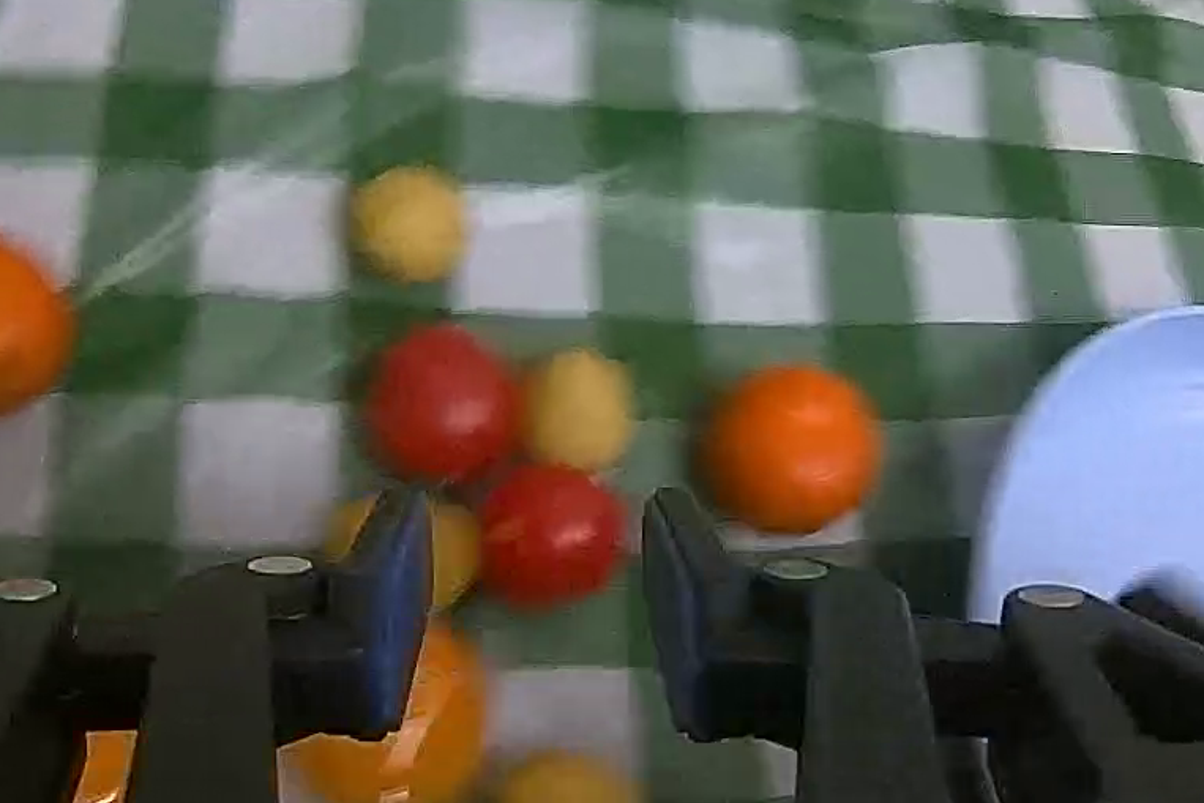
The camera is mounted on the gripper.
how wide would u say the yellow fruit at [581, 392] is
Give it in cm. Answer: 2.3
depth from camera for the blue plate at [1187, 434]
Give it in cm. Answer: 28.3
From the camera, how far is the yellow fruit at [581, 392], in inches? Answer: 9.5
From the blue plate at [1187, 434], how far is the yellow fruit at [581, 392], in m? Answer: 0.174
